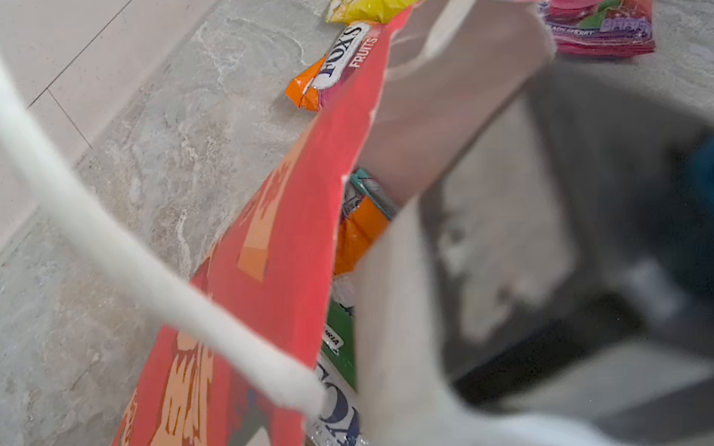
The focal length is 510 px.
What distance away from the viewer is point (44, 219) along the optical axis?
47.7 centimetres

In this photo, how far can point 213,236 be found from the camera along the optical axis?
445 mm

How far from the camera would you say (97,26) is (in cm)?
53.6

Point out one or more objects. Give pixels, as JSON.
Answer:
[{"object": "paper bag", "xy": [240, 302]}]

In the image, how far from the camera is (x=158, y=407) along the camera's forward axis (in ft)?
0.55

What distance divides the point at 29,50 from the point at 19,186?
141 millimetres

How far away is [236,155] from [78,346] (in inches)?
8.76

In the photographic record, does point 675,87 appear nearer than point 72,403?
No

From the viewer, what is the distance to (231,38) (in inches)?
23.94

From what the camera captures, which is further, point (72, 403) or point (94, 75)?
point (94, 75)

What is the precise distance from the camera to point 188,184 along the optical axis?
0.48m

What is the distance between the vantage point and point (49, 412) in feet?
1.21

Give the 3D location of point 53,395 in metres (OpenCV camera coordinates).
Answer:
(-0.249, 0.132, 0.374)

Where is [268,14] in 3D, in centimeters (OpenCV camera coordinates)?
(-11.7, -24.5, 62.2)

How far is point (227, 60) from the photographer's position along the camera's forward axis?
1.912 feet

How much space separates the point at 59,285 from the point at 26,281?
0.126ft

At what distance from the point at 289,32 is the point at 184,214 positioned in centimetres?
25.8
